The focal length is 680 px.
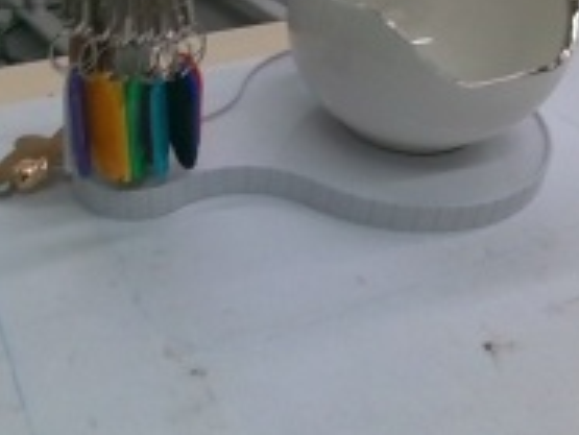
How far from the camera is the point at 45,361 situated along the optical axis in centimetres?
24.3

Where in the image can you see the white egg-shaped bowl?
(433,39)

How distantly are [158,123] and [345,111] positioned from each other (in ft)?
0.30

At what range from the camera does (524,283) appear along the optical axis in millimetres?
303

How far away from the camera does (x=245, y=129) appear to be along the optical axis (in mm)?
349

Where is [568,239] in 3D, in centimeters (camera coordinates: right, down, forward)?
(13.0, 1.0, 33.0)

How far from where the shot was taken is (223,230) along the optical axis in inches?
12.18

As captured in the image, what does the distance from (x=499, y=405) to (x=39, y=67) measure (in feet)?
1.16

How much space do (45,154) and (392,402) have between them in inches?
7.58

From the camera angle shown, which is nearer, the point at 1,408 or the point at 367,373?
the point at 1,408

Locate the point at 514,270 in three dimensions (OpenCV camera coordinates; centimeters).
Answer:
(9.9, 2.4, 30.8)

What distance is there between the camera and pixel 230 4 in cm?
202.4

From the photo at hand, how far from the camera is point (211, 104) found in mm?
371

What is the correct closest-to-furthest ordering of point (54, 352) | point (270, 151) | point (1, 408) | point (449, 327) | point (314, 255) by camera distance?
point (1, 408) → point (54, 352) → point (449, 327) → point (314, 255) → point (270, 151)

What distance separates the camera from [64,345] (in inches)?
9.81

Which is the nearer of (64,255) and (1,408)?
(1,408)

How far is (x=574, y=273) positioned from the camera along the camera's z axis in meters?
0.31

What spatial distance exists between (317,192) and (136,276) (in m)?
0.10
